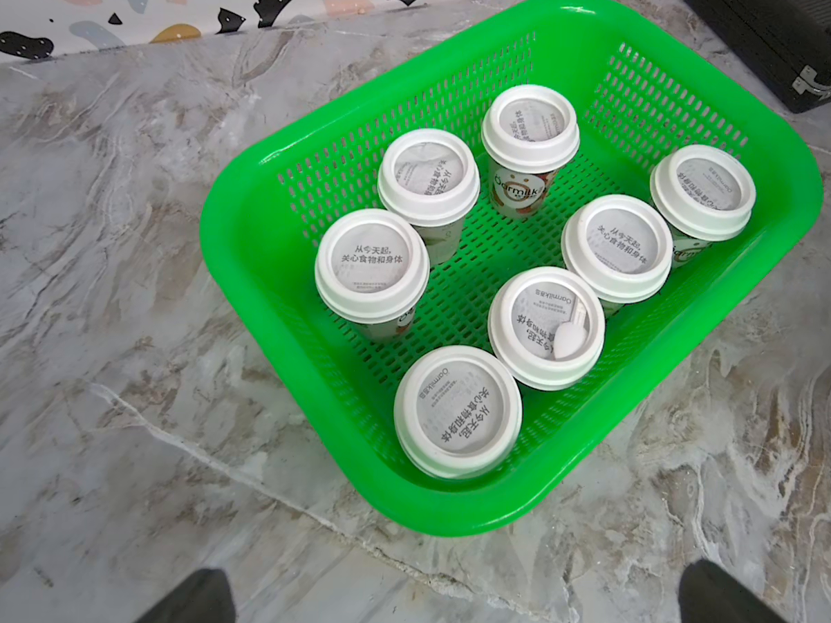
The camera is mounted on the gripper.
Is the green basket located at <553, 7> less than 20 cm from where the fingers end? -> Nope.
